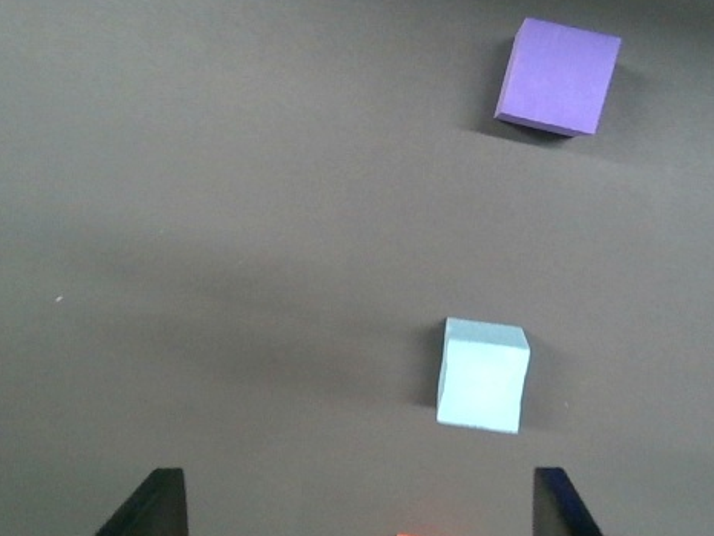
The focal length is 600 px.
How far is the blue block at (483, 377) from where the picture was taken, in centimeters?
About 39.6 centimeters
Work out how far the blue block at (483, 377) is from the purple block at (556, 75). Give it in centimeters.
About 20.1 centimeters
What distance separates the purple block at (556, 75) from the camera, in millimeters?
About 369 millimeters
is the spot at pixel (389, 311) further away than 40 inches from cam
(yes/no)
No
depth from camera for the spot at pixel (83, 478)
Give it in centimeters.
About 54.2 centimeters
